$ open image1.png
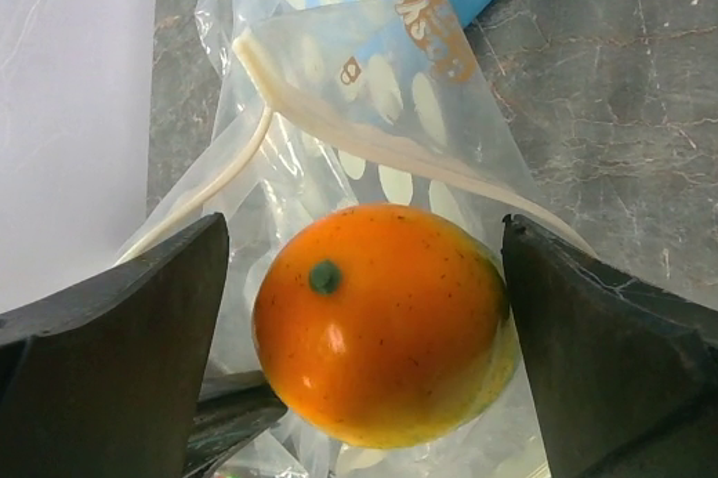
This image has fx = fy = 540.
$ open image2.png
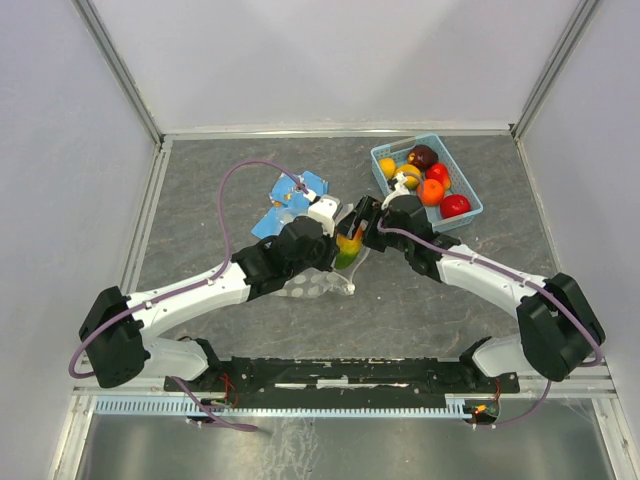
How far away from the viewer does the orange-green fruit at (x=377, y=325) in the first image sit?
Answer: ~116 millimetres
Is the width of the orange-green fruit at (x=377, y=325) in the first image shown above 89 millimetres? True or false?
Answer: false
